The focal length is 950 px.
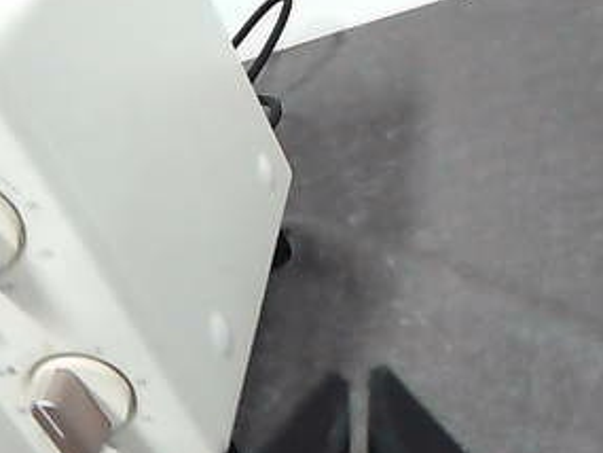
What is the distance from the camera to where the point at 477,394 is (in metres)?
0.377

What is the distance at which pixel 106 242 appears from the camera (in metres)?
0.315

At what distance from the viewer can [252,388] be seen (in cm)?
43.5

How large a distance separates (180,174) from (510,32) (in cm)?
33.0

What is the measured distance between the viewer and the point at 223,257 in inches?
15.96

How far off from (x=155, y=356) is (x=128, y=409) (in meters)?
0.025

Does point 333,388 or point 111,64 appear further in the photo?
point 111,64

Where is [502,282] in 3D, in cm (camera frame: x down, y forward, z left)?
(2.5, 42.7, -9.1)

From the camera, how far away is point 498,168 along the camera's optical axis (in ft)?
1.655

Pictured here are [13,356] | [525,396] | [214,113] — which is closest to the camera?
[13,356]

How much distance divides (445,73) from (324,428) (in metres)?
0.539

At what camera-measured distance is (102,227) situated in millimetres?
314

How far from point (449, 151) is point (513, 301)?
0.145 metres

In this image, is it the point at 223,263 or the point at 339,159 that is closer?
the point at 223,263

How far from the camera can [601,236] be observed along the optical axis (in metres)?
0.427

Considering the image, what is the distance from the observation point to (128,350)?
1.076 ft

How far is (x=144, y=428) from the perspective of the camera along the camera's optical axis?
34.8cm

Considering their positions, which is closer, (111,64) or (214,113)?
(111,64)

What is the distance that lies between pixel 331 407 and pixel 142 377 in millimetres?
234

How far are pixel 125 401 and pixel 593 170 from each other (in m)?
0.259

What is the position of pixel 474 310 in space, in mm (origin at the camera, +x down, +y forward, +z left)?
(37, 420, -77)

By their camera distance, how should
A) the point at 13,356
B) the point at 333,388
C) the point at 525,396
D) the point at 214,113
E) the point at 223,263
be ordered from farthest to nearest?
the point at 214,113
the point at 223,263
the point at 525,396
the point at 13,356
the point at 333,388

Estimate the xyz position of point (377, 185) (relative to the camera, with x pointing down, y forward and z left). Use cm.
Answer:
(-2.3, 53.7, -4.3)
